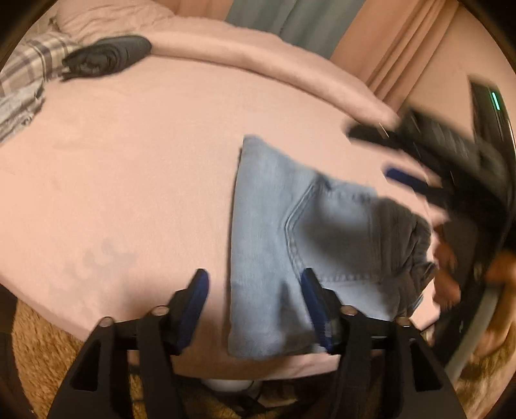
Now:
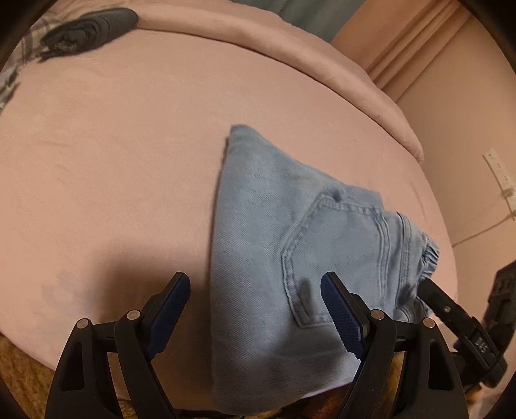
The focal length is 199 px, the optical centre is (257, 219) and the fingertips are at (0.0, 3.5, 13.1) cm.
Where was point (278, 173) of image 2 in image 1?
[280, 168]
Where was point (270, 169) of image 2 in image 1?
[274, 165]
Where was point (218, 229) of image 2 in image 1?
[236, 213]
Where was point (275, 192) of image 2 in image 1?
[278, 182]
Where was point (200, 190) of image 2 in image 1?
[220, 186]
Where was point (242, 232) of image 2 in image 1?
[253, 214]
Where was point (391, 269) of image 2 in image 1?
[383, 242]
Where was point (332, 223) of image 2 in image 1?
[326, 205]
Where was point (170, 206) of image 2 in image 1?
[198, 198]
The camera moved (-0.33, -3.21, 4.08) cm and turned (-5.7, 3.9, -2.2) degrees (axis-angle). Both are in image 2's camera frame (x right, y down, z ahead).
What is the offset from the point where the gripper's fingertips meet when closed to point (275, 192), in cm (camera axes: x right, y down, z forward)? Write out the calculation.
Same point in image 1: (278, 182)
Lens distortion: small
Corrected for the turn = (278, 182) rotated by (5.7, -3.9, 2.2) degrees = (267, 162)
Shift in y = 162 - 192 = -30 px
Pixels from centre = 162 - 219 = -57 px
Depth = (focal length * move down - pixels from centre * move ahead) / shift = (199 * (-3.21) - (-57) * 4.08) / (-30) = (-638.79 - (-232.56)) / (-30) = -406.23 / (-30) = 13.5 cm
Right of the camera = (x - centre x) * depth / focal length = (275 - 257) * 13.5 / 199 = 1.2 cm
Down from the camera = (y - centre y) * depth / focal length = (192 - 219) * 13.5 / 199 = -1.8 cm
From the fingertips = (right, down, depth) - fingertips = (1.2, -1.8, 13.5) - (0.0, 3.5, 13.1) = (1.2, -5.3, 0.4) cm
Between the fingers? no
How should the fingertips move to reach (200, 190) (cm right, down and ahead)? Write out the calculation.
Same point in image 1: (220, 186)
Lens distortion: small
Corrected for the turn = (220, 186) rotated by (5.7, -3.9, 2.2) degrees = (207, 163)
Shift in y = 163 - 190 = -27 px
Pixels from centre = 163 - 219 = -56 px
Depth = (focal length * move down - pixels from centre * move ahead) / shift = (199 * (-3.21) - (-56) * 4.08) / (-27) = (-638.79 - (-228.48)) / (-27) = -410.31 / (-27) = 15.2 cm
Right of the camera: about -4.5 cm
Down from the camera: about -2.3 cm
From the fingertips = (right, down, depth) - fingertips = (-4.5, -2.3, 15.2) - (0.0, 3.5, 13.1) = (-4.5, -5.8, 2.1) cm
Between the fingers? no
